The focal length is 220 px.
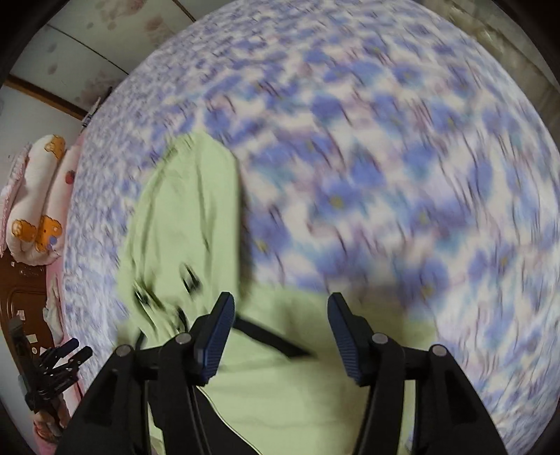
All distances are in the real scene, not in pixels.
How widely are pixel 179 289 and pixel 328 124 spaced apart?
276mm

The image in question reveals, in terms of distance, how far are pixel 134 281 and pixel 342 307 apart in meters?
0.309

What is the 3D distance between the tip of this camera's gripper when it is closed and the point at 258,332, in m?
0.106

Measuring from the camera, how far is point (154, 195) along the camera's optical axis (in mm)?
285

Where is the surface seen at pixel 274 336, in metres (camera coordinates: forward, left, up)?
(0.206, 0.007, -0.099)

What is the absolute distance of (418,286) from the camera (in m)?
0.172

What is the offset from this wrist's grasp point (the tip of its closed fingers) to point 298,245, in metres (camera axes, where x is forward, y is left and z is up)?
(0.088, -0.016, 0.032)

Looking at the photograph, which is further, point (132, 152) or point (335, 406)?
point (132, 152)

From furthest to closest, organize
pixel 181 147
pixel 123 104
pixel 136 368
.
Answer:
pixel 123 104, pixel 181 147, pixel 136 368

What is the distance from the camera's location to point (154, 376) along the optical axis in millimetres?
61

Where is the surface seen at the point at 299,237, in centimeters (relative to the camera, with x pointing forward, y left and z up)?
(21.7, -1.9, 0.3)

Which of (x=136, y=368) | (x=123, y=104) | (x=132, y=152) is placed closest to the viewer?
(x=136, y=368)

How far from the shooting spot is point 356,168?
205 millimetres

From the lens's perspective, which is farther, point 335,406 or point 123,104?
point 123,104

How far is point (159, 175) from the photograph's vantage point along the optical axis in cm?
29.0

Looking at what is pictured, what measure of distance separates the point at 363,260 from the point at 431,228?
0.079 metres

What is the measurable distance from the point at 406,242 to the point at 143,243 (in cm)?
34.7

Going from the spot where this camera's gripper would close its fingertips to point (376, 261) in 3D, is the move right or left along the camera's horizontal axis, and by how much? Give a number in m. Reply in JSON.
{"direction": "right", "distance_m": 0.091}

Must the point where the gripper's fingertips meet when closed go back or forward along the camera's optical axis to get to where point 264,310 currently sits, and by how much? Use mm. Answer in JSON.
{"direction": "forward", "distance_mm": 83}

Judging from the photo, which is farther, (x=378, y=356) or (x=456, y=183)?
(x=456, y=183)

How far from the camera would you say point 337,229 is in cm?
20.6

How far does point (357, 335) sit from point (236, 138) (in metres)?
0.278

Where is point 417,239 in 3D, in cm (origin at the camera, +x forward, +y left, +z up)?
(17.9, -13.3, 0.1)

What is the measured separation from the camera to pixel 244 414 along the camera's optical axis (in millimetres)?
216

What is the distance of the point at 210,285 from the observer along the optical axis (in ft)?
0.730

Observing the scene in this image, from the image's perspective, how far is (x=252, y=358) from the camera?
21.6cm

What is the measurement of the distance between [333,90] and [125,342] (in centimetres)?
56.2
